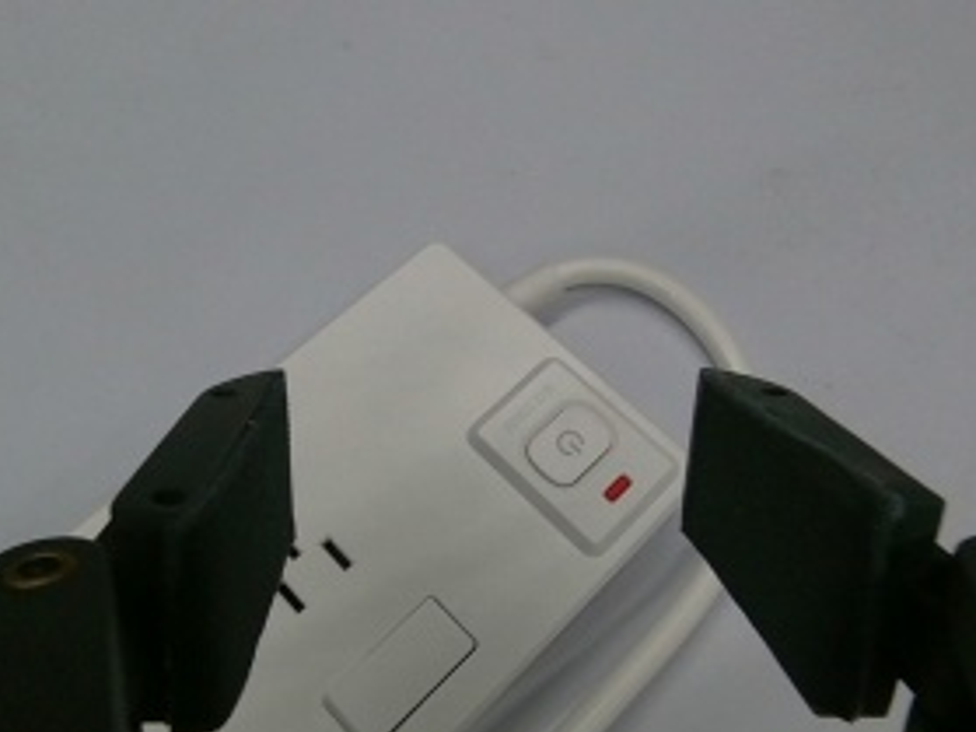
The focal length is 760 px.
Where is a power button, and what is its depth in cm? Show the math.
Pixel: (571, 443)
Endpoints: (542, 472), (601, 413)
Size in pixels = √((601 − 542)² + (472 − 413)²) = 83 px
True size ≈ 1.9 cm
Distance from the camera = focal length × true size / size in pixels = 760 × 1.9 / 83 = 17.4 cm
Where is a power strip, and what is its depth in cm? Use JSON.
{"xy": [488, 481], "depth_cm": 16.3}
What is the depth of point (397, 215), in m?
0.221
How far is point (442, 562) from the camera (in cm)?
15.7
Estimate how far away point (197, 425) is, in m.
0.091
